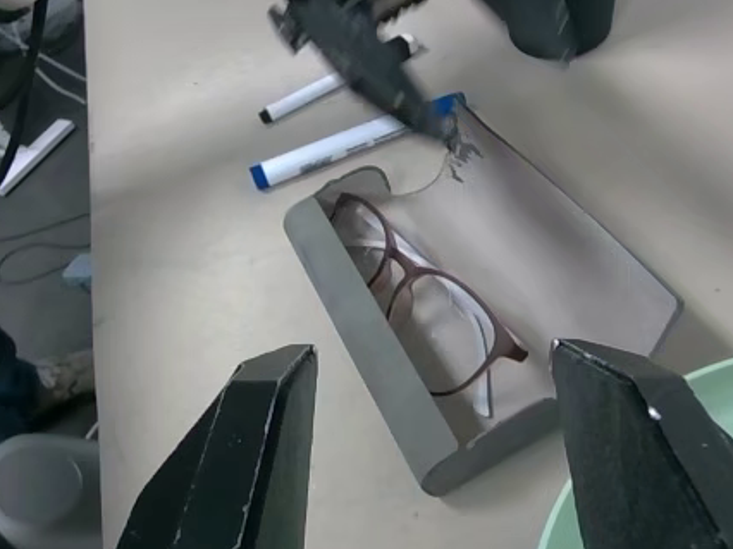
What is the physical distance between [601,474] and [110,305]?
0.980 ft

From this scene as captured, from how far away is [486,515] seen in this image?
9.25 inches

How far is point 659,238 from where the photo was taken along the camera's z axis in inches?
11.70

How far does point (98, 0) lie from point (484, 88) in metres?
0.365

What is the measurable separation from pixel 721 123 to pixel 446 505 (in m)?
0.233

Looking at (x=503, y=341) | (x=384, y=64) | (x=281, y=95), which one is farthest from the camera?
(x=281, y=95)

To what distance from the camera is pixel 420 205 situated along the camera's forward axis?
1.106ft

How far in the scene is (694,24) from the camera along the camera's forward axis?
0.386 metres

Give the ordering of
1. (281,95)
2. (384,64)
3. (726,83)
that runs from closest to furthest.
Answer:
1. (384,64)
2. (726,83)
3. (281,95)

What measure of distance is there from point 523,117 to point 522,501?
0.698 feet

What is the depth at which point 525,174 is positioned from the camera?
31.8 cm

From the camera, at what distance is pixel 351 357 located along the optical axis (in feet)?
0.899

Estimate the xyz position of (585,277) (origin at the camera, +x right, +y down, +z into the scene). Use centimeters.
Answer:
(9.1, 0.2, 28.0)

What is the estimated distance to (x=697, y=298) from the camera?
27.4cm

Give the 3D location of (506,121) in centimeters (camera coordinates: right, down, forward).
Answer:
(7.6, -8.3, 36.9)

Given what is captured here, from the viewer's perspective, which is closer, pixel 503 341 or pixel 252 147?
pixel 503 341

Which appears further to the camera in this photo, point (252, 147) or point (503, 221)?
point (252, 147)

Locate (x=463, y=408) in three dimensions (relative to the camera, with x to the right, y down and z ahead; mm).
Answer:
(36, 50, 250)

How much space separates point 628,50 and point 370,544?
304 mm

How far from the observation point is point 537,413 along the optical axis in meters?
0.243

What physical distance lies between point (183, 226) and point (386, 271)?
0.416ft

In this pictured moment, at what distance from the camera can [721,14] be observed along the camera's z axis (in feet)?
1.266

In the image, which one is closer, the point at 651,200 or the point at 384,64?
the point at 384,64
